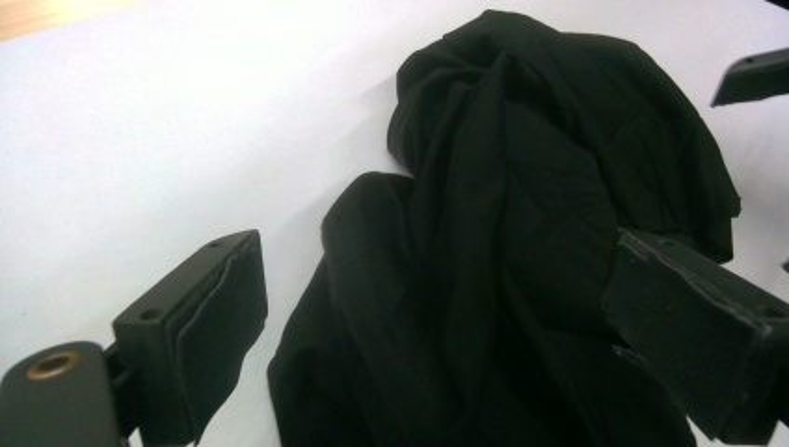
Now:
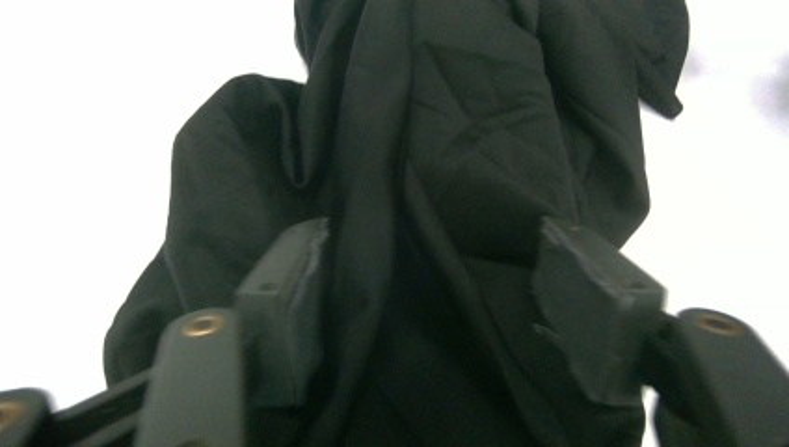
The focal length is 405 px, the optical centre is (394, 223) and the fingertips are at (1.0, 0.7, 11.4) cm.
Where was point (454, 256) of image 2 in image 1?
[540, 329]
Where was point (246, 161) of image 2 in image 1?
[376, 242]
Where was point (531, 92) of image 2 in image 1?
[590, 192]
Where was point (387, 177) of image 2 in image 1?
[489, 266]
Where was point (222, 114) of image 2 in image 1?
[356, 204]
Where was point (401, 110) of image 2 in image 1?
[498, 209]
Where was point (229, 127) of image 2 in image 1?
[363, 215]
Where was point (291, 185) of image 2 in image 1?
[408, 262]
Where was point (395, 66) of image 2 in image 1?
[492, 176]
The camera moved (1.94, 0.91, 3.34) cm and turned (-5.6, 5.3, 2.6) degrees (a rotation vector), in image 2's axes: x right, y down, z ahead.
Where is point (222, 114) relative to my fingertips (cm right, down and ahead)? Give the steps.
Match in image 1: (356, 204)
Lens distortion: small
With the camera's turn undone = (356, 204) rotated by (5.6, -5.3, -2.6) degrees = (315, 166)
Parallax in x = 315 - 222 = 93 px
Pixels from centre = 315 - 394 = -79 px
Depth = (focal length · move right - pixels from centre · move ahead) / parallax = (405 · 1.94 - (-79) · 3.34) / 93 = (785.7 - (-263.86)) / 93 = 1049.56 / 93 = 11.3 cm
Right of the camera = (x - centre x) · depth / focal length = (222 - 394) · 11.3 / 405 = -4.8 cm
Down from the camera = (y - centre y) · depth / focal length = (114 - 223) · 11.3 / 405 = -3.0 cm
Offset = (right, down, depth) - fingertips = (-4.8, -3.0, 11.3) - (1.0, 0.7, 11.4) = (-5.8, -3.7, -0.1) cm
Would the fingertips close on that exact spot? no
